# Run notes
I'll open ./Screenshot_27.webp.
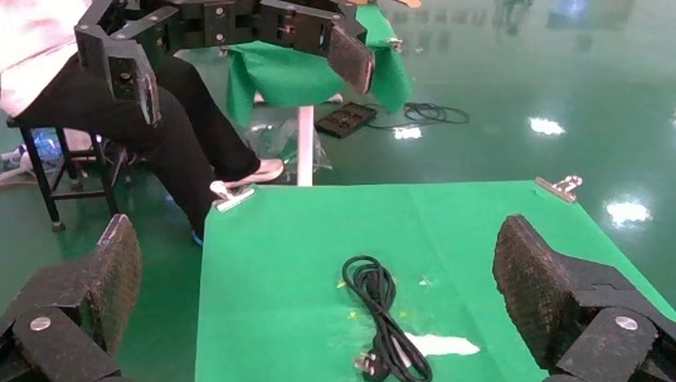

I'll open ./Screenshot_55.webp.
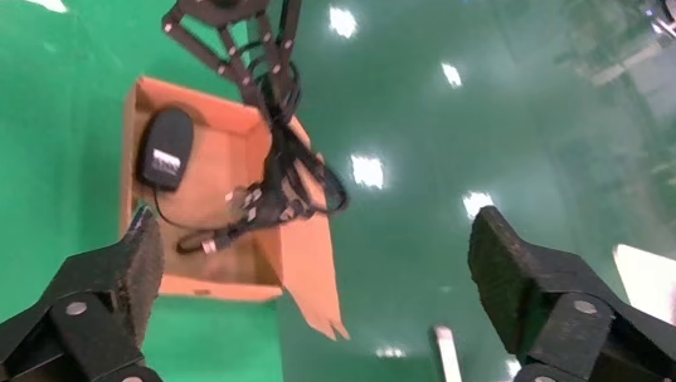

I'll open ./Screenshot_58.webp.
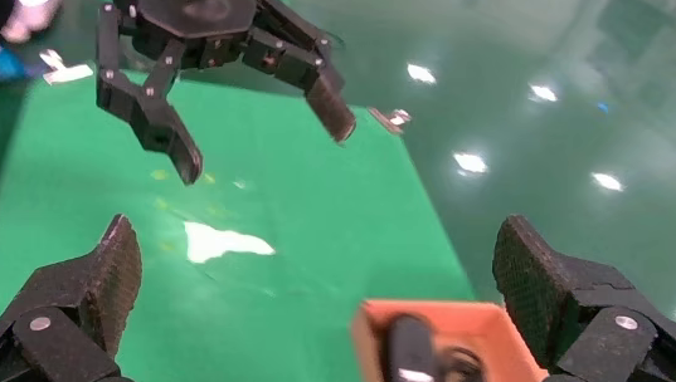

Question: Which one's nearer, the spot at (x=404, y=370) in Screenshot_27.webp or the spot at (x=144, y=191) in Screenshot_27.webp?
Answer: The spot at (x=404, y=370) in Screenshot_27.webp.

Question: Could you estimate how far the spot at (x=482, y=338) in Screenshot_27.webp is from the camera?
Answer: 27.1 inches.

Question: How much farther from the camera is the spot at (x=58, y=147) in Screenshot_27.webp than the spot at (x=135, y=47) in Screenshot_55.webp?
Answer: 57.2 inches.

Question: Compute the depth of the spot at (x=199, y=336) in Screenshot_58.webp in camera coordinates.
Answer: 22.7 inches.

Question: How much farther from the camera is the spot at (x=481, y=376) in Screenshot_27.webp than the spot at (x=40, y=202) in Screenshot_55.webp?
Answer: 3.9 inches.

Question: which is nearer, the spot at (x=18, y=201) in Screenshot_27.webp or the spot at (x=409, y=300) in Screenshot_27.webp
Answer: The spot at (x=409, y=300) in Screenshot_27.webp.

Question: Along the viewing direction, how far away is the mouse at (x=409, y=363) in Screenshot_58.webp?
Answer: 23.8 inches.

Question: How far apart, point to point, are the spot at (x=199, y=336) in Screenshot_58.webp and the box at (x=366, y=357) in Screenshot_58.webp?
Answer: 7.4 inches.

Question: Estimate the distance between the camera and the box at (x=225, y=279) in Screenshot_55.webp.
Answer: 25.9 inches.

